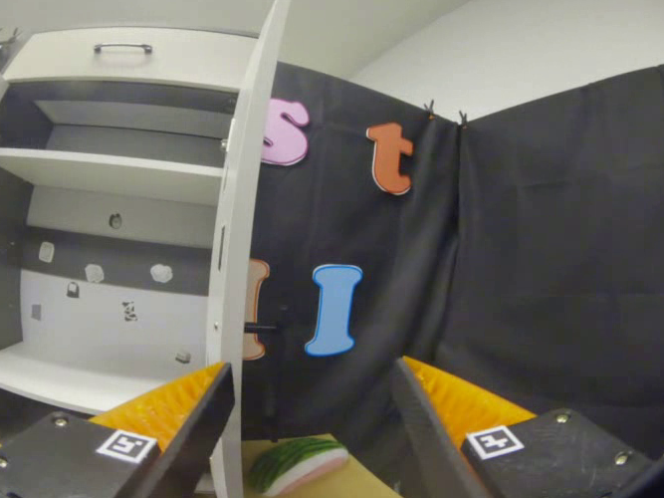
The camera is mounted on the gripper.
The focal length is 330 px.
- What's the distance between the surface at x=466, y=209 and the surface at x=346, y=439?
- Roughly 0.94 metres
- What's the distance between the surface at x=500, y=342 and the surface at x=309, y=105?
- Roughly 0.97 metres
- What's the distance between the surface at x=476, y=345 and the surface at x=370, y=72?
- Roughly 2.20 metres
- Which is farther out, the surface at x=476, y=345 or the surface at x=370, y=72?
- The surface at x=370, y=72
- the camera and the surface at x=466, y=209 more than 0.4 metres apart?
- Yes
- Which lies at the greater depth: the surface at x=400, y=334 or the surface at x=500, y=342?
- The surface at x=400, y=334
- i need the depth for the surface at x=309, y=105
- Roughly 0.90 metres
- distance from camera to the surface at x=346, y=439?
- Roughly 0.86 metres
